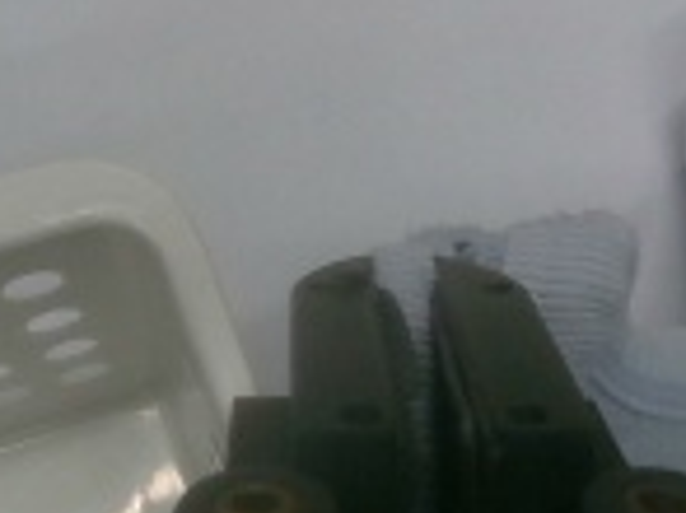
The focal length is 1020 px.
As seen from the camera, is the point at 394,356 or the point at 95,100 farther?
the point at 95,100

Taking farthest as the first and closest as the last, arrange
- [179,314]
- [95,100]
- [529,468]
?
[95,100] > [179,314] > [529,468]

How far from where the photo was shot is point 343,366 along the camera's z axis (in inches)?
3.60

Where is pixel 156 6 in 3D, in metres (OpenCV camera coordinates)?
(-0.044, -0.058, 0.237)

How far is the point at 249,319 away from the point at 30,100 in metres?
0.07

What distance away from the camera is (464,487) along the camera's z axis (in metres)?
0.08

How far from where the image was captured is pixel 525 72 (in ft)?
0.80

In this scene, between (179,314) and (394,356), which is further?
(179,314)

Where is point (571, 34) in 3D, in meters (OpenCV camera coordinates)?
(0.055, -0.053, 0.248)

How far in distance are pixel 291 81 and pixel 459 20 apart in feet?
0.14

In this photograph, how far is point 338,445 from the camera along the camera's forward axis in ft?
0.27

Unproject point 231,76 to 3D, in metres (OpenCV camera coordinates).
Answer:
(-0.026, -0.041, 0.235)

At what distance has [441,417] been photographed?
9.5cm

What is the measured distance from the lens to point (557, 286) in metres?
0.16

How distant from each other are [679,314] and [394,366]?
151mm

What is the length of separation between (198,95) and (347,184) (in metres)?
0.04

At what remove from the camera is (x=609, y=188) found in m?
0.24

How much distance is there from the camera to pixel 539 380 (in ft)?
0.28

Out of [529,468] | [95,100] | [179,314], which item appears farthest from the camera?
[95,100]

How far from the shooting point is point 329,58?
23.9 cm

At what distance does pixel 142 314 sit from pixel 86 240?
28 mm

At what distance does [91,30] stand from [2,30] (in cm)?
2.0

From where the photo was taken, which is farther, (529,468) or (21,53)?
(21,53)
